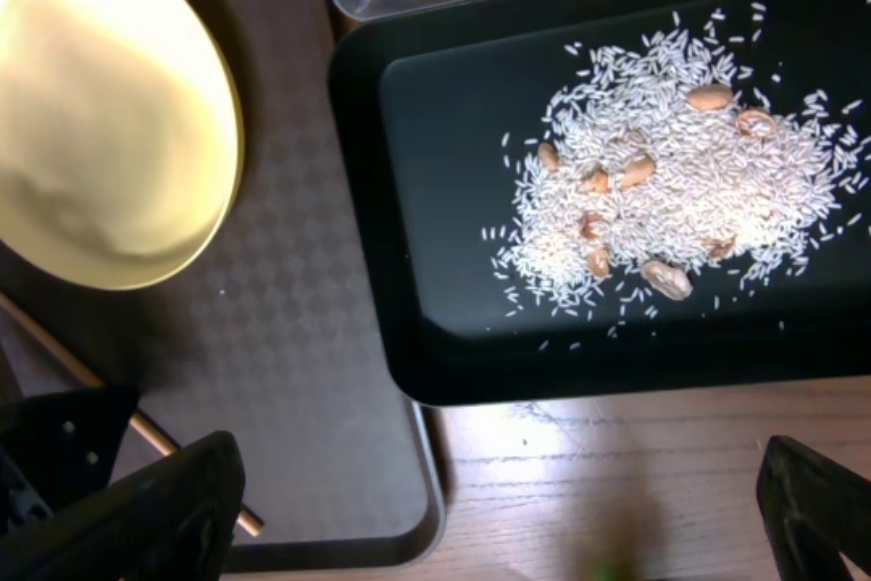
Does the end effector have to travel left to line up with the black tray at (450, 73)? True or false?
true
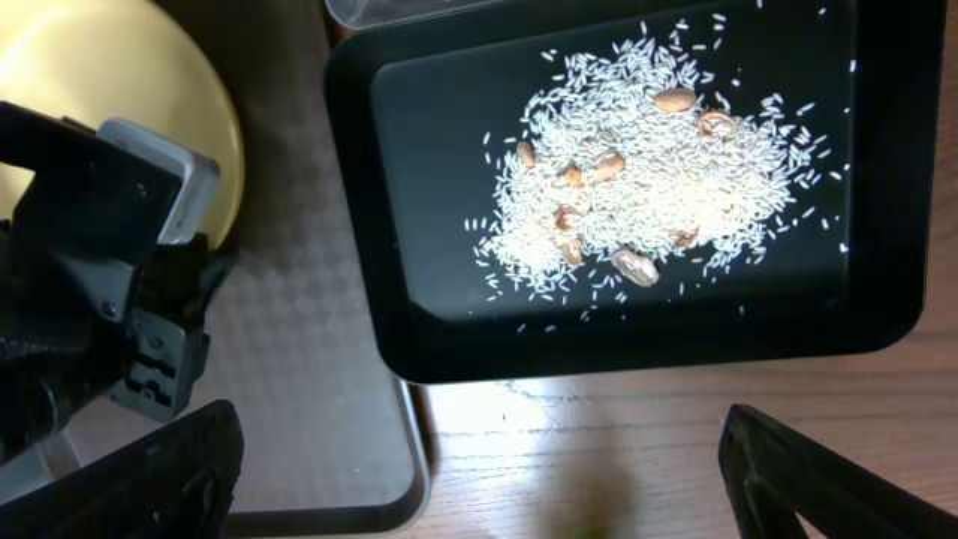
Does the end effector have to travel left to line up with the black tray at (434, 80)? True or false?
true
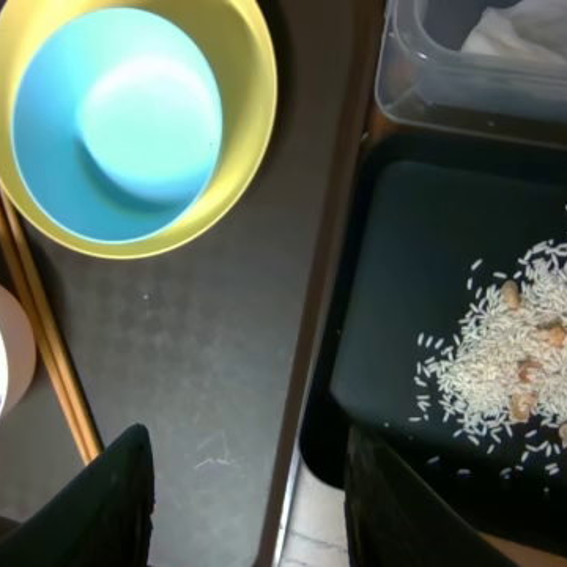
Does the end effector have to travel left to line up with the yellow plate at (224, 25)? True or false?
true
